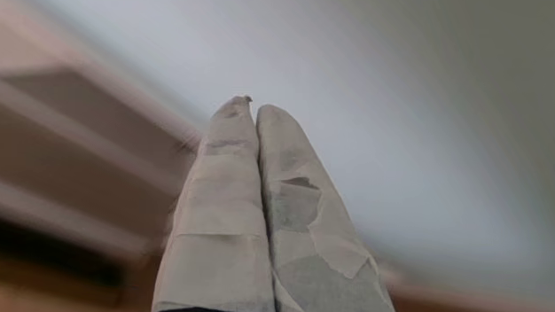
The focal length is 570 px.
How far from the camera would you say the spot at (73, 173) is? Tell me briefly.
About 83.1cm.

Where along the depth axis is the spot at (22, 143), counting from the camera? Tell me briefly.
The camera is 75.0cm from the spot at (22, 143).

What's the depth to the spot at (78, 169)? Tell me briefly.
About 84.0cm.

